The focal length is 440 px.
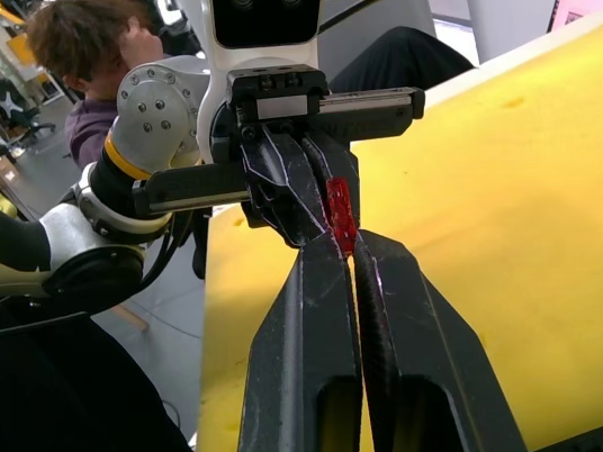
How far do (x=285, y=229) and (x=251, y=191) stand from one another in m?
0.03

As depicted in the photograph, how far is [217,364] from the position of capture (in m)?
0.32

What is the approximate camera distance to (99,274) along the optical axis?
30.4 cm

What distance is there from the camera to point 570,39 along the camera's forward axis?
517mm

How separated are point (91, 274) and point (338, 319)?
0.28 meters

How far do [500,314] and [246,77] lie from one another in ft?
0.67

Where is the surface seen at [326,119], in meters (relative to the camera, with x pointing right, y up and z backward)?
(0.009, 0.040, -0.164)

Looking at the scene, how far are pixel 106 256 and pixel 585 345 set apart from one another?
0.966ft

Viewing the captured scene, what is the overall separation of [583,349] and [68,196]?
0.34m

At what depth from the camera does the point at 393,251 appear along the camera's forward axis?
84 millimetres

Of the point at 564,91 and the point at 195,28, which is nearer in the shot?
the point at 195,28

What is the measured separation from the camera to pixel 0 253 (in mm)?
274

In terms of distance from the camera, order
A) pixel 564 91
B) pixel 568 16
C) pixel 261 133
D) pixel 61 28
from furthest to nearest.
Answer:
pixel 568 16 > pixel 61 28 > pixel 564 91 > pixel 261 133

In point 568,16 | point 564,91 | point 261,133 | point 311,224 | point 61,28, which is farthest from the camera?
point 568,16

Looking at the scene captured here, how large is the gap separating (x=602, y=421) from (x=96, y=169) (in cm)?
31.4

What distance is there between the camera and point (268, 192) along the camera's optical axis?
14.1 cm

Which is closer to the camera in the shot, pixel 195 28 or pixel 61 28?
pixel 195 28

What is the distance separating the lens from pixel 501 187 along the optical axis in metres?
0.35

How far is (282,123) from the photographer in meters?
0.16

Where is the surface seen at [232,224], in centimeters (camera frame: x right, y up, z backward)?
(-7.5, 0.2, -48.2)

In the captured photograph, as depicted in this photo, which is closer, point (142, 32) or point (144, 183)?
point (144, 183)

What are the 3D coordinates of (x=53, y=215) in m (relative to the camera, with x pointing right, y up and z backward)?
(-0.176, 0.008, -0.312)

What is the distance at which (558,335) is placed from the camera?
237mm
